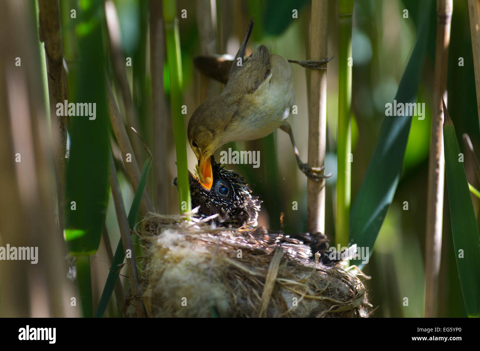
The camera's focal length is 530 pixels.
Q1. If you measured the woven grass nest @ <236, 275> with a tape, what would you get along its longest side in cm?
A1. About 9.1 cm.

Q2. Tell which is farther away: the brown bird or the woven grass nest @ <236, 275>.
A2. The brown bird is further away.

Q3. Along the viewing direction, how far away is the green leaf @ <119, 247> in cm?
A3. Close to 21.1 cm.

